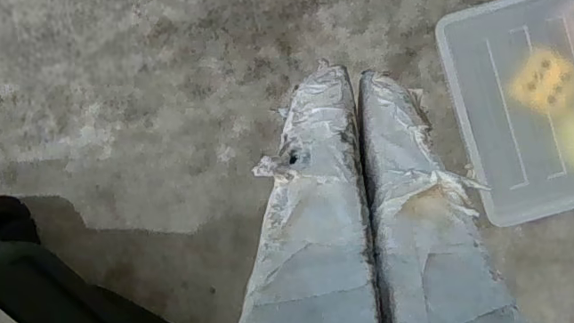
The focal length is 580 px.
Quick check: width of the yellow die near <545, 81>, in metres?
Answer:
0.052 m.
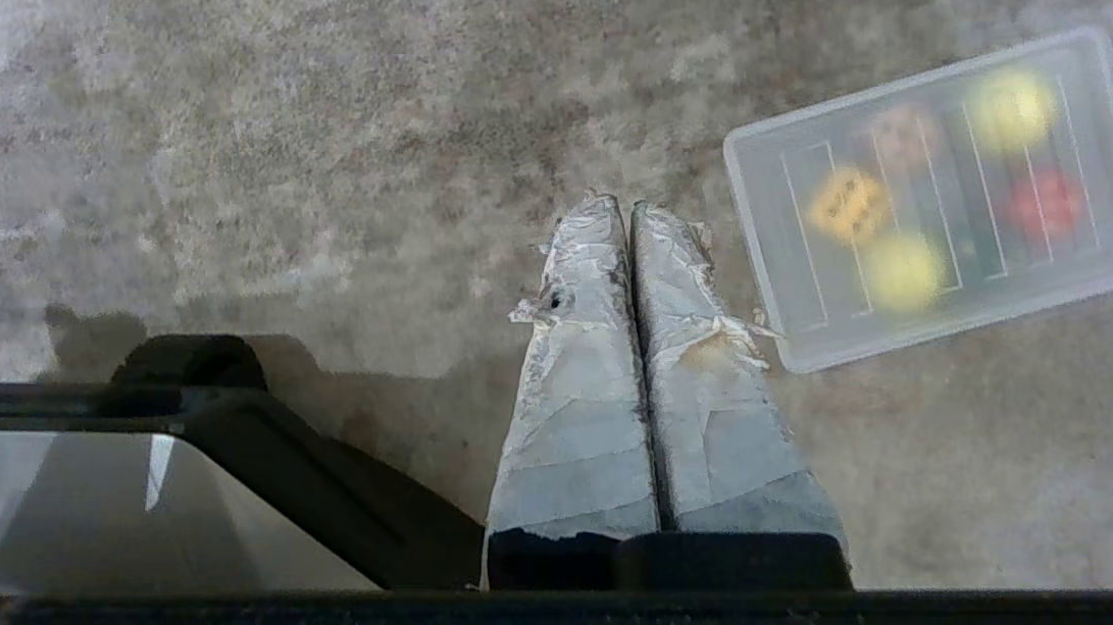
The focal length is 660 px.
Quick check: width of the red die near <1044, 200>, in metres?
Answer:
0.049 m.
